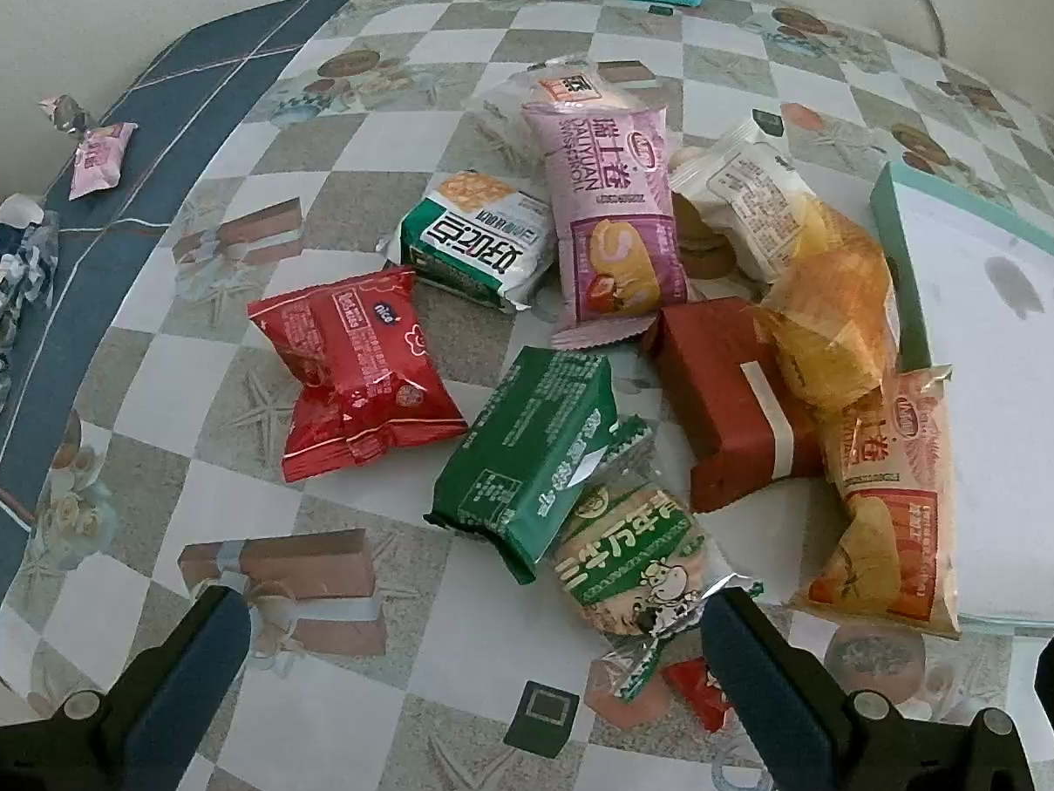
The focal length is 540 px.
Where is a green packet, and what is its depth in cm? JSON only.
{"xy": [515, 473], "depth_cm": 16.4}
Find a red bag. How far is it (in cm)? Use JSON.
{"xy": [350, 340], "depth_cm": 19.0}
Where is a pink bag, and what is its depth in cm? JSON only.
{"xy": [607, 159], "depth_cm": 18.4}
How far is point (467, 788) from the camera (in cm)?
15.9
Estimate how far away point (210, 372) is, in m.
0.245
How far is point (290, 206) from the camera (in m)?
0.280
